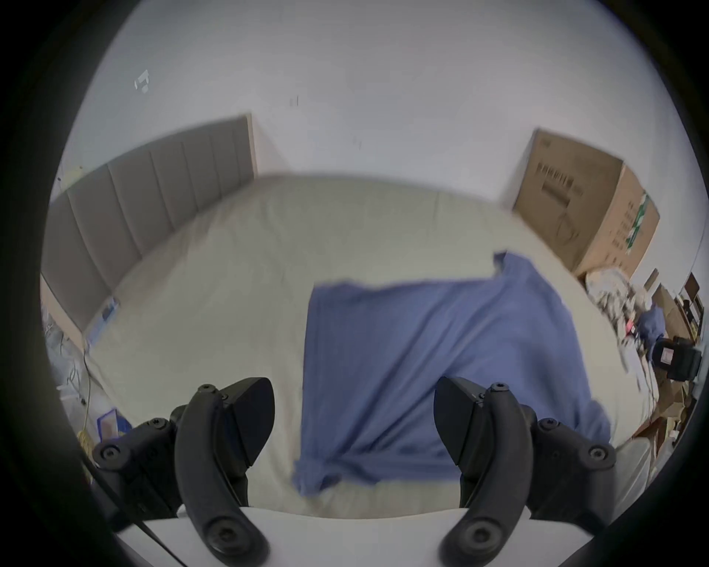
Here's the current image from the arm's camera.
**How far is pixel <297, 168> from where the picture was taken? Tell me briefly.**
The depth is 101.8 centimetres.

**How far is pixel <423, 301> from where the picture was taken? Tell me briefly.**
The depth is 37.4 centimetres.

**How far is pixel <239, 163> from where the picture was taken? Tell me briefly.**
The depth is 83.8 centimetres.

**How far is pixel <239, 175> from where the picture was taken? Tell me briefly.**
The depth is 87.3 centimetres.

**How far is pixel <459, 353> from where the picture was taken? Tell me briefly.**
The depth is 29.8 centimetres.

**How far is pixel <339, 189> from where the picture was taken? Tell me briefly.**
The depth is 80.0 centimetres.

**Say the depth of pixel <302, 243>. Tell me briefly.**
Somewhere near 49.3 centimetres.

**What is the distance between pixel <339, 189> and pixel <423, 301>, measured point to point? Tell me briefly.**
Best guess: 63.0 centimetres.

